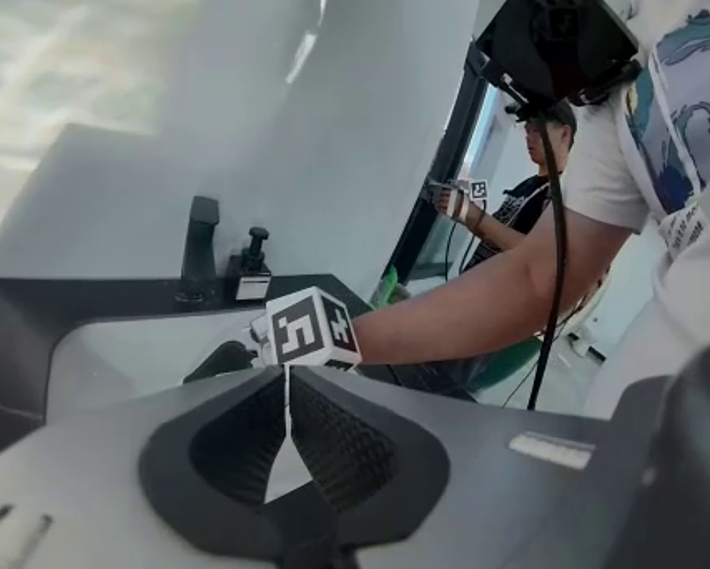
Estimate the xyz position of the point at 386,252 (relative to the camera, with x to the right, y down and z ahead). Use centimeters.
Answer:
(11.0, -10.9, 87.3)

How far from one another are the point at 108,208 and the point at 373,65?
23.08 inches

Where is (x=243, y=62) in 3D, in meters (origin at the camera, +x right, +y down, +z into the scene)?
(-0.154, -0.343, 0.269)

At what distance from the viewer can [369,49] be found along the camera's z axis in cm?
39.8

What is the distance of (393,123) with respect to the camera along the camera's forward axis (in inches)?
22.09

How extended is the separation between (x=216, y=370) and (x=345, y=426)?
0.236 meters

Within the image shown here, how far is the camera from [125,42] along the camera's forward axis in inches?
5.54

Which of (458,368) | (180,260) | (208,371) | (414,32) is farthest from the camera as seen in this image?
(458,368)

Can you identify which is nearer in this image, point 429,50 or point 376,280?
point 429,50

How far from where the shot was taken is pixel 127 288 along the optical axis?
0.316 metres

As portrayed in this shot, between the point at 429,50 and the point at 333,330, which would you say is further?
the point at 429,50

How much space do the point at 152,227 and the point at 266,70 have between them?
1.087 ft

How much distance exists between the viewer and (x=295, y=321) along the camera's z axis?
22.3 cm

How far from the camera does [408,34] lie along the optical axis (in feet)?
1.420

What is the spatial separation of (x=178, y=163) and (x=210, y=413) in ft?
1.298

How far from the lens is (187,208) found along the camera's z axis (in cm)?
34.7

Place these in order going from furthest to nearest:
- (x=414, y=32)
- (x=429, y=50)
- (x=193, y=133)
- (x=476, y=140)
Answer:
(x=476, y=140)
(x=429, y=50)
(x=414, y=32)
(x=193, y=133)

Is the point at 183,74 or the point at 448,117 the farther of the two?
the point at 448,117

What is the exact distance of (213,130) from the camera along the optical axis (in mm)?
304

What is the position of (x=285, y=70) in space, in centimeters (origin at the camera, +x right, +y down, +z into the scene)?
(-9.9, -36.0, 32.1)

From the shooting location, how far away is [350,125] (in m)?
0.479

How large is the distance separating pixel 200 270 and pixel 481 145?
5.908ft

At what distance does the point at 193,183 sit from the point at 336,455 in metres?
0.420
